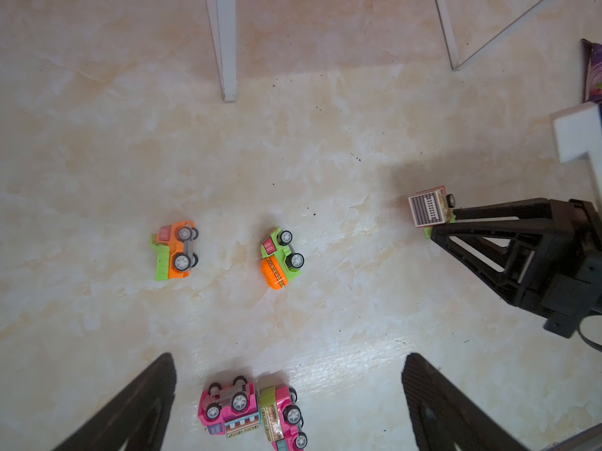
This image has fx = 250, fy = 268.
Q1. In terms of distance from the camera, by what margin does the spot at column 318, row 193 exceed the spot at column 150, row 265?
A1. 1.7 in

Q2. Which is at less depth: the spot at column 415, row 398 or the spot at column 349, row 68?
A2. The spot at column 415, row 398

Q3. How far away from the viewer does the spot at column 229, row 63 sit?
A3. 7.9 in

Q4. What's the z-distance of the spot at column 323, row 144 from the camera?
A4. 10.8 in

Q5. please estimate depth for the spot at column 494, row 425
A5. 2.6 in

Q6. How far is the spot at column 415, row 398 to the spot at column 323, row 144?
A6. 9.1 in

